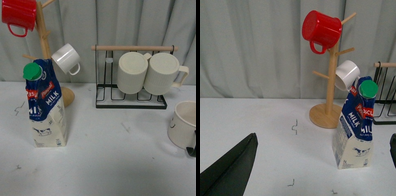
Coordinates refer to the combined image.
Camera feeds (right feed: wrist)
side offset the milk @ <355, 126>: Right by 0.090 m
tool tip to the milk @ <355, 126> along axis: 0.176 m
